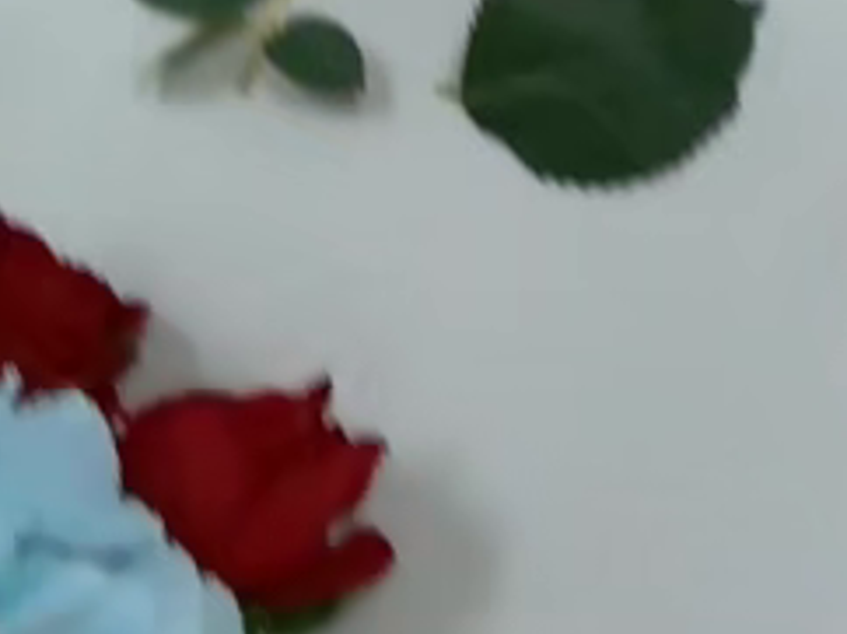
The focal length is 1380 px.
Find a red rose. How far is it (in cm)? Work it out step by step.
Location: (274, 502)
Edge pixels: (246, 398), (267, 608)
Size in the image = √((267 − 246)² + (608 − 398)²) = 211 px
True size ≈ 5.7 cm
Depth = focal length × true size ÷ size in the image = 1380 × 5.7 ÷ 211 = 37.3 cm
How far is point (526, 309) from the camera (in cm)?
44.0
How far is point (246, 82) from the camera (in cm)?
50.0
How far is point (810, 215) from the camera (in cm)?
43.8
